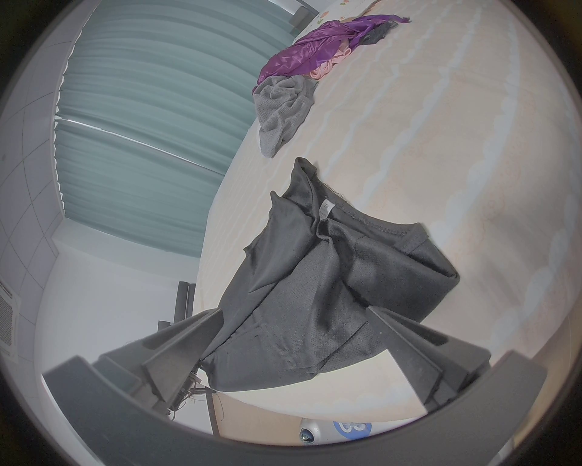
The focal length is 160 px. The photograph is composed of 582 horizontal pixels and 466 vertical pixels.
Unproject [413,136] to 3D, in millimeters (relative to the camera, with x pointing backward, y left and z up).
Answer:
(-108, -114, 89)

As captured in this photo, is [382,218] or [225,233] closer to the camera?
[382,218]

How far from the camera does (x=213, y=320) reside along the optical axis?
0.249ft

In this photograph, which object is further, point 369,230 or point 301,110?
point 301,110

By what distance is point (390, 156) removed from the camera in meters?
0.126

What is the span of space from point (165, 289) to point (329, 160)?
266.4 cm

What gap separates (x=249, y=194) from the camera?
44.2 centimetres

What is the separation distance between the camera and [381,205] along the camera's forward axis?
4.99 inches

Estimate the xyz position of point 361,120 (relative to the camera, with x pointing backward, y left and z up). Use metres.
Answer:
(-0.165, -0.091, 0.144)

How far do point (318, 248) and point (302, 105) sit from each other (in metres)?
0.317

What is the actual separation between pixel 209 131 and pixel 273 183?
1422 mm

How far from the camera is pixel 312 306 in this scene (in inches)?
4.85

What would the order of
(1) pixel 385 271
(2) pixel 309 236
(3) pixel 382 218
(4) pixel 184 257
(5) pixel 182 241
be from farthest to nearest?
(4) pixel 184 257 > (5) pixel 182 241 > (2) pixel 309 236 > (3) pixel 382 218 > (1) pixel 385 271

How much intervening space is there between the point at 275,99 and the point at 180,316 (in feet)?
8.275

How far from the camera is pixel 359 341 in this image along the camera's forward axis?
0.099 meters

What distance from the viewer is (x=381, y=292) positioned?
0.325ft

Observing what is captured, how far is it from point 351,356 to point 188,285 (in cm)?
265.4

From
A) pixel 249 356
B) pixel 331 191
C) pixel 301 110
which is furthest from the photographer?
pixel 301 110

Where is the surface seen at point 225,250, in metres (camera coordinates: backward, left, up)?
(-0.501, 0.220, -0.057)

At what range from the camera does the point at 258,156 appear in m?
0.499

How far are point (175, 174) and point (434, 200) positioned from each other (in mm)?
1966

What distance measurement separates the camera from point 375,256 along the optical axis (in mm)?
108

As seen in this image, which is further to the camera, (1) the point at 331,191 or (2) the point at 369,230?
(1) the point at 331,191
